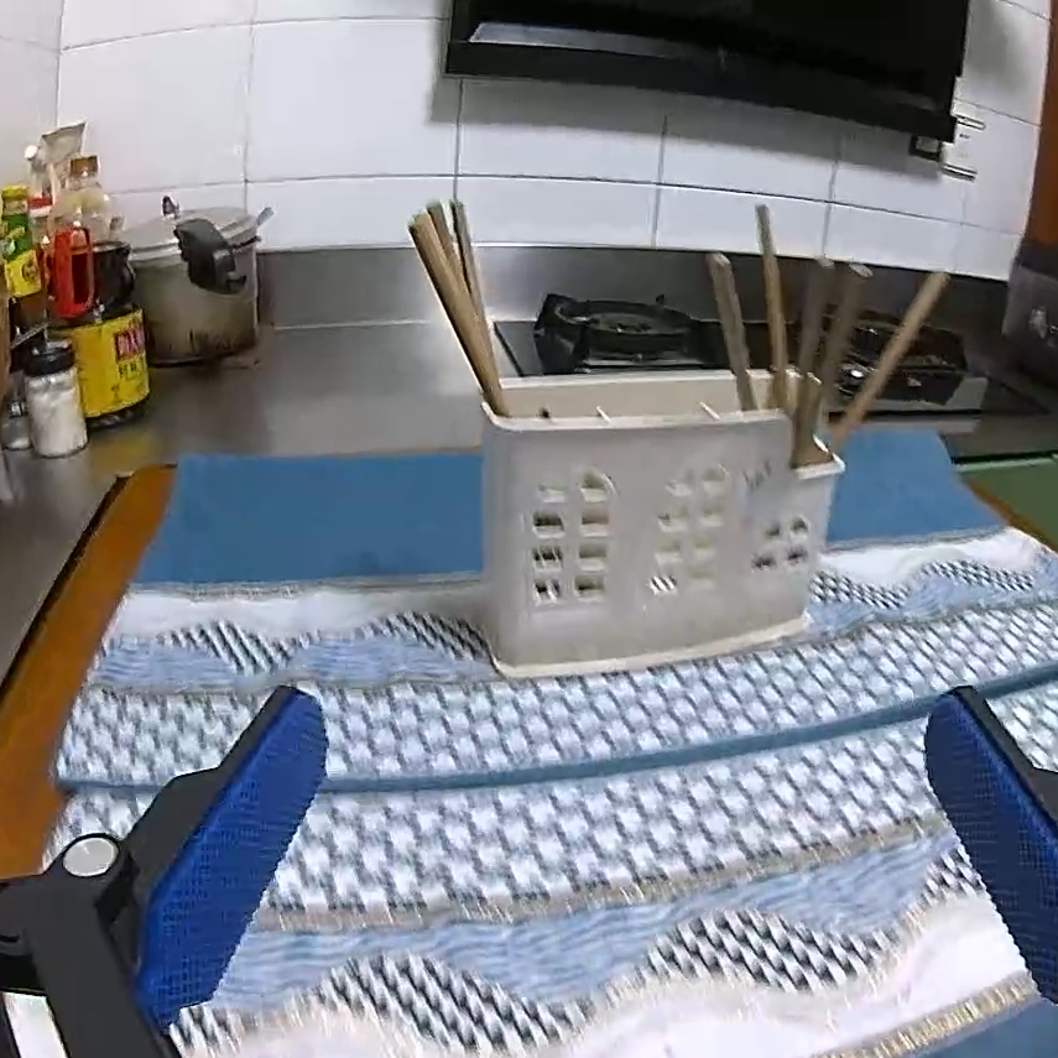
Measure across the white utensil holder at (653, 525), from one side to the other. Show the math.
Actual size ≈ 15.8 cm
Edge pixels: (657, 374), (669, 659)
Apparent size = √((669 − 657)² + (659 − 374)²) = 285 px
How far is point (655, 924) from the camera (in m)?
0.265
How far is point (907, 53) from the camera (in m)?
1.109
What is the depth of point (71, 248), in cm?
60.4
